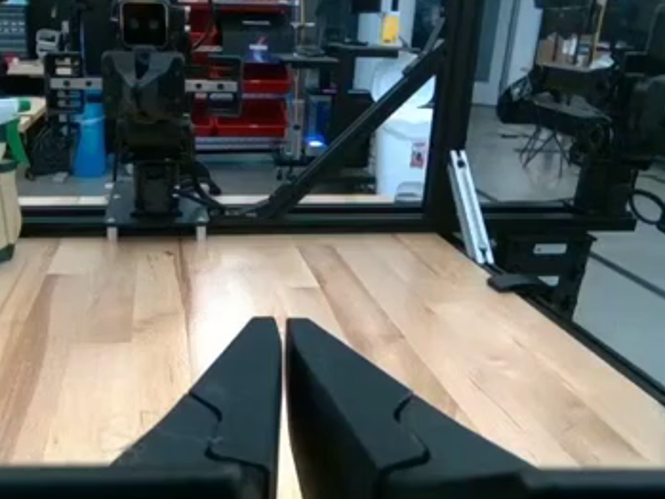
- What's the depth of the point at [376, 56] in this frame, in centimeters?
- 392.4 centimetres
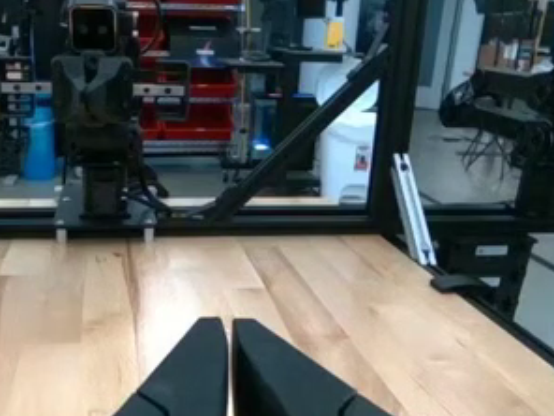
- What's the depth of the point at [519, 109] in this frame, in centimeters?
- 93.8 centimetres
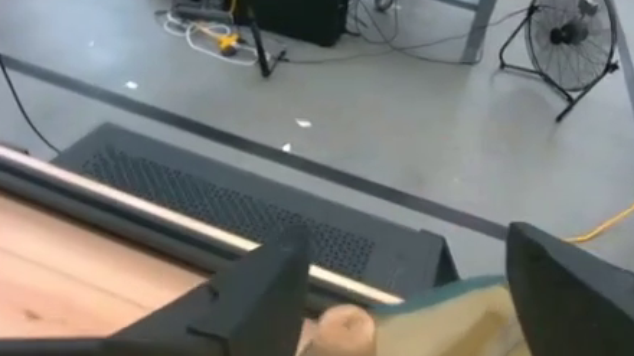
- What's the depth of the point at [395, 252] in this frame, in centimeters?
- 56.3 centimetres
